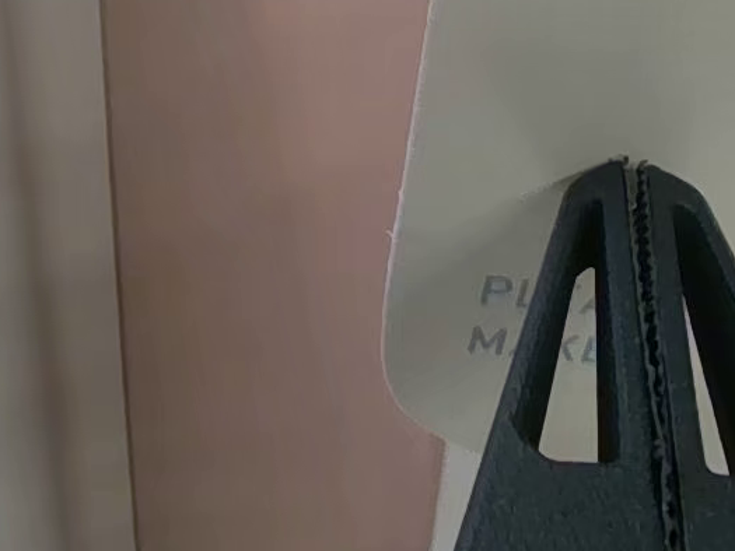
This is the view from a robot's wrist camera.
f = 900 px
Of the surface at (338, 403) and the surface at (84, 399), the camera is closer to the surface at (338, 403).
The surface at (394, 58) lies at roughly 0.335 metres from the camera.
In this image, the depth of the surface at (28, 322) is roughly 0.507 metres.
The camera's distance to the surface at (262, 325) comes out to 0.466 metres.
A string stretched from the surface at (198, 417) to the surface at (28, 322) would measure 0.105 metres.
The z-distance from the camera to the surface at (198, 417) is 0.552 metres.
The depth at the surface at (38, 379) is 0.526 metres.
